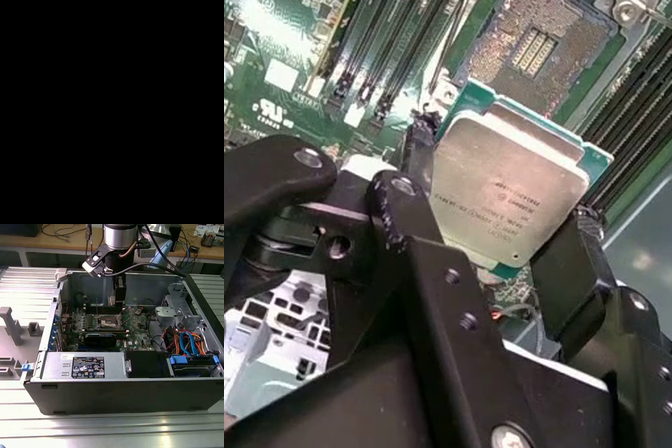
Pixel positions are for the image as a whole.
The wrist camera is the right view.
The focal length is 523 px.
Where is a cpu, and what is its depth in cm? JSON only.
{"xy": [506, 191], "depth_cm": 14.6}
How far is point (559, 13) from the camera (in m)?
0.222
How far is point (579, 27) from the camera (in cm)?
22.5
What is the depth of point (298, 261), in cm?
10.4
